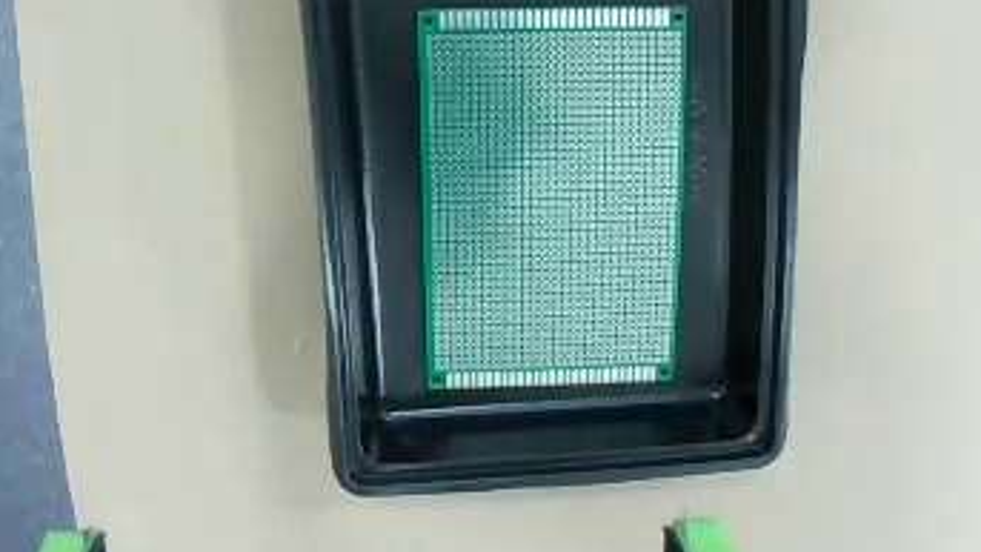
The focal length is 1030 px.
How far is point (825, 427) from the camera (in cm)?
33.3
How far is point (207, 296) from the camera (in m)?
0.324
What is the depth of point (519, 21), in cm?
29.4
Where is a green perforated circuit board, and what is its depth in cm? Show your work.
Location: (547, 104)
Opposite edges: (551, 10), (551, 384)
Apparent span = 384 - 10 = 374 px
Physical span ~ 11.8 cm
Distance = focal length * physical span / apparent span = 1030 * 11.8 / 374 = 32.5 cm
